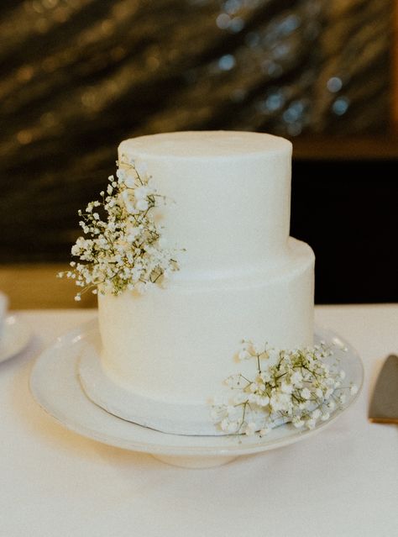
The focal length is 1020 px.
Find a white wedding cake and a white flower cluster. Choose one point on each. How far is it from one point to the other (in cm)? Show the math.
White wedding cake: pixel (206, 282), depth ≈ 93.2 cm
White flower cluster: pixel (282, 390), depth ≈ 89.0 cm
Difference across the image ≈ 11.5 cm
Depth difference = 93.2 − 89.0 = 4.2 cm
Straight-line distance = √(difference across the image² + depth difference²) = √(11.5² + 4.2²) = 12.2 cm
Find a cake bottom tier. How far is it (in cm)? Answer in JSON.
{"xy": [199, 339], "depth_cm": 93.0}
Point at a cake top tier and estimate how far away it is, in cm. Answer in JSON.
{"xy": [219, 198], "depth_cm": 92.7}
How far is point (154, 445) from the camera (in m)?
0.874
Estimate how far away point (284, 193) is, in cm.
97.7
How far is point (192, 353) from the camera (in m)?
0.935
